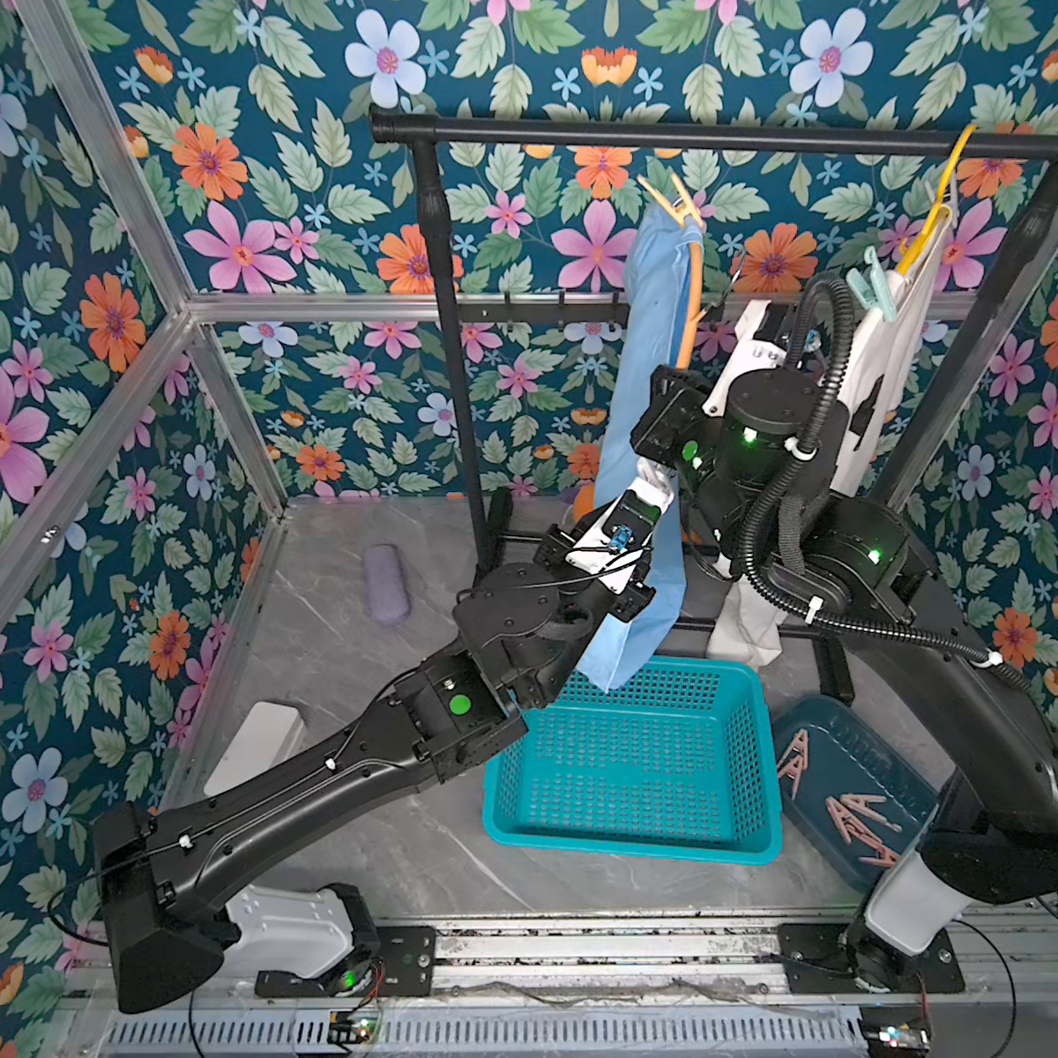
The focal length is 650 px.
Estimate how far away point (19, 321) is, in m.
0.685
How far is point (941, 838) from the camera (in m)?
0.470
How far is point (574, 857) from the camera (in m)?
0.821
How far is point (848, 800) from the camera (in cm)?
85.9
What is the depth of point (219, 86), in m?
0.746
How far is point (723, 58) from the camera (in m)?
0.725
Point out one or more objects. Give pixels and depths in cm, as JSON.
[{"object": "grey purple cylinder roller", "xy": [381, 562], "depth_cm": 110.6}, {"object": "aluminium base rail", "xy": [502, 989], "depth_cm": 73.2}, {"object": "dark teal clothespin tray", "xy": [842, 776], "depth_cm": 89.0}]
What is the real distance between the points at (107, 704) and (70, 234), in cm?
56.6
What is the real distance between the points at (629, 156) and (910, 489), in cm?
79.7
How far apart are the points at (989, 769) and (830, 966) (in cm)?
45.0
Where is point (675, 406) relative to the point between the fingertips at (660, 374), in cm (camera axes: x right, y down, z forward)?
-0.5, 5.1, -9.4
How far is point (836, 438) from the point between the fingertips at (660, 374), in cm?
23.5
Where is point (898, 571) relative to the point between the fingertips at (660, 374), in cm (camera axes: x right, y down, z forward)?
12.1, 17.2, -16.7
